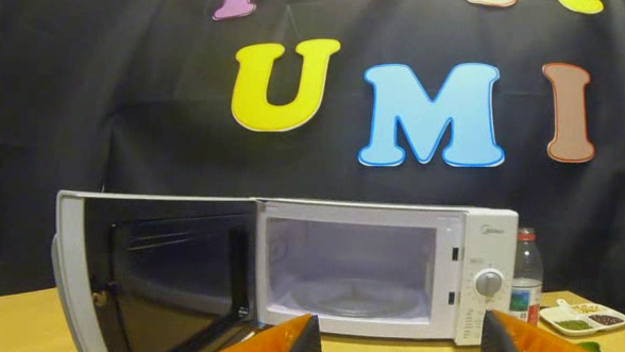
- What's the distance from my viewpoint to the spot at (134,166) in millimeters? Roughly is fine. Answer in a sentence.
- Seen from the camera, the spot at (134,166) lies at a depth of 1013 millimetres.
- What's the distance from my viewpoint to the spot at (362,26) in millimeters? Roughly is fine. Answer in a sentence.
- Seen from the camera, the spot at (362,26) lies at a depth of 897 millimetres.
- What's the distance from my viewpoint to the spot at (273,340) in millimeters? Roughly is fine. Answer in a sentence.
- Seen from the camera, the spot at (273,340) lies at a depth of 120 millimetres.
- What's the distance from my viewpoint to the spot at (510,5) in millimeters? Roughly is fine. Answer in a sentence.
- Seen from the camera, the spot at (510,5) lies at a depth of 782 millimetres.
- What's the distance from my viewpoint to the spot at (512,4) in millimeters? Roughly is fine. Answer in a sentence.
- Seen from the camera, the spot at (512,4) lies at a depth of 780 millimetres.
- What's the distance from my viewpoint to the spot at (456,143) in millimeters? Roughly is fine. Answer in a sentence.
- Seen from the camera, the spot at (456,143) lies at a depth of 750 millimetres.
